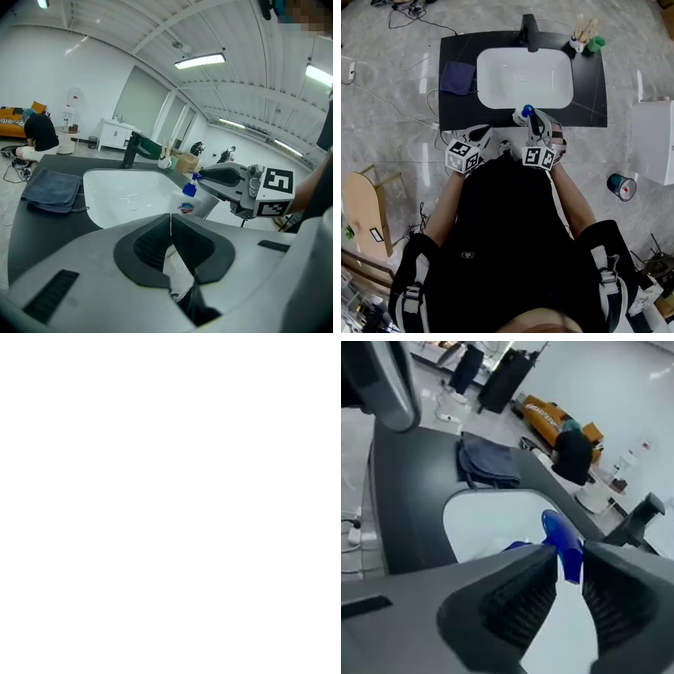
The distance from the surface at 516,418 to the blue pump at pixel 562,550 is 12.5 feet.
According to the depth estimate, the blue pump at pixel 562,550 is 0.4 feet from the camera.
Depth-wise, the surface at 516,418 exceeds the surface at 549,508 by 9.9 feet.
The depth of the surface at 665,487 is 7.2 feet.
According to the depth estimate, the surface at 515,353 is 7.6 feet from the camera.
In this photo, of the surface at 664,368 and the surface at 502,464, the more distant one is the surface at 664,368.
